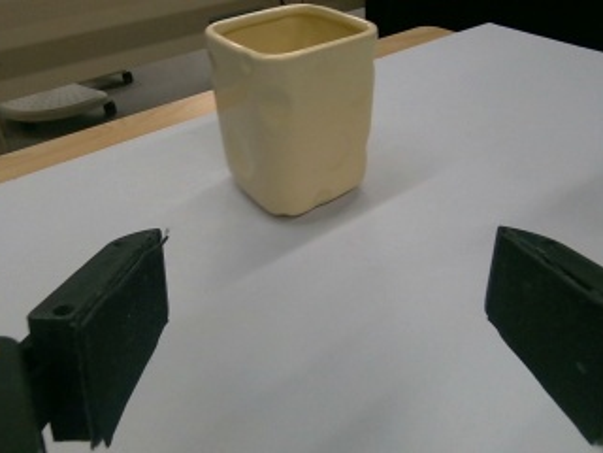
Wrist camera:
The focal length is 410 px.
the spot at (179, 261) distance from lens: 9.8 inches
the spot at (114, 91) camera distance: 76.1 inches
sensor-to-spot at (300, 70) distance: 8.1 inches
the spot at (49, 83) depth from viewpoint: 47.1 inches
